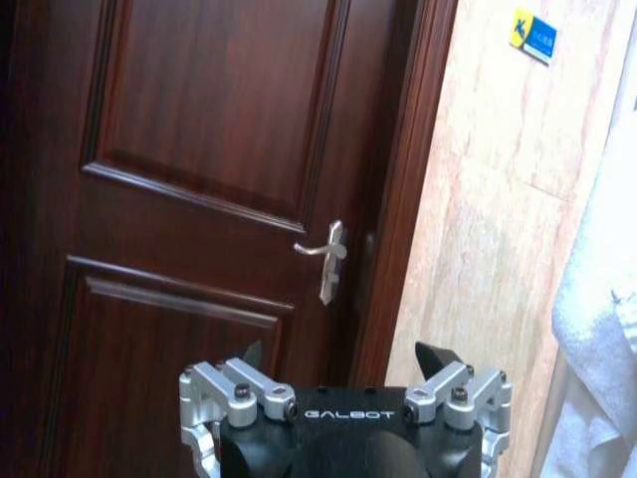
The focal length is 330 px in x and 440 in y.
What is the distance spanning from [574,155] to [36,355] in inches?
51.72

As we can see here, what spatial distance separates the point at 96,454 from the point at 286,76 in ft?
2.512

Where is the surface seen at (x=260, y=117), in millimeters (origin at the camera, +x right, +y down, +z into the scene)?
(-140, -205, 724)

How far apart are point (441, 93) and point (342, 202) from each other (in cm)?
28.9

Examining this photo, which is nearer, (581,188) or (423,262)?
(423,262)

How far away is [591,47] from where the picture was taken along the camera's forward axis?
83.3 cm

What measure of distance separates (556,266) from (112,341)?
1101mm

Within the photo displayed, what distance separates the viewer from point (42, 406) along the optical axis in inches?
26.76

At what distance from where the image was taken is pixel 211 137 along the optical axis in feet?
2.311

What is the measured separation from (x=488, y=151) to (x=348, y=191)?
0.340m

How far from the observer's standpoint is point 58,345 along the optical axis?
67.3 cm

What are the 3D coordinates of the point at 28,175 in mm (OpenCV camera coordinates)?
(-566, -91, 621)

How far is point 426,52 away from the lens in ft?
2.267

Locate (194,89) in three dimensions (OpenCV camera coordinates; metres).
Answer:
(-0.272, -0.238, 0.684)

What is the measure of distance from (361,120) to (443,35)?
0.715 feet

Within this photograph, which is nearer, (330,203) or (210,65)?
(210,65)

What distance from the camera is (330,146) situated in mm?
771

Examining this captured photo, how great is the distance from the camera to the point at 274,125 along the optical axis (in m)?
0.734

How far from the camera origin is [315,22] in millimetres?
727

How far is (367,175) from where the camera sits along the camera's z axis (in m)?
0.792
